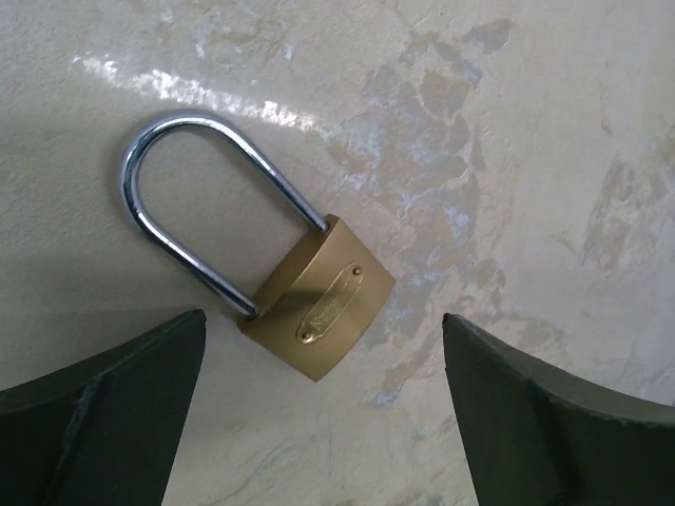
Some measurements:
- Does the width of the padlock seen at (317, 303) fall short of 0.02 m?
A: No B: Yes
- A
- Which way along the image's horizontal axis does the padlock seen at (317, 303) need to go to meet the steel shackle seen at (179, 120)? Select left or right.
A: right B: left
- B
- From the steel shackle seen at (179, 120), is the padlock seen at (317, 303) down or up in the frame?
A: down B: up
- A
